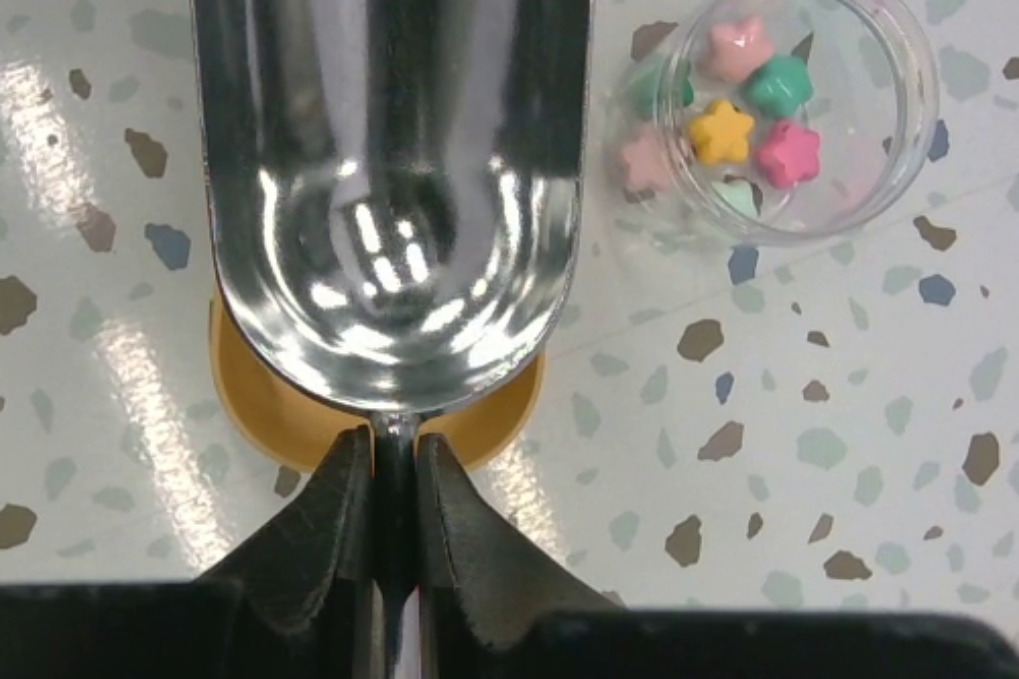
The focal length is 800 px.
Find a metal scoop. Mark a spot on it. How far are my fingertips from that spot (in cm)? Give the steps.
Where the fingertips would meet: at (395, 452), depth ≈ 14.9 cm
Metal scoop: at (393, 3), depth ≈ 12.6 cm
Ahead = object depth − fingertip depth = 12.6 − 14.9 = -2.3 cm
Right of the fingertips ≈ 0.0 cm
Down from the fingertips ≈ -7.4 cm
Straight-line distance = √(ahead² + right² + down²) = √((-2.3)² + 0.0² + (-7.4)²) = 7.7 cm
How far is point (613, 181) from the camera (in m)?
0.292
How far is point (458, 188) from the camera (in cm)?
13.5
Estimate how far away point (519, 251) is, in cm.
13.6
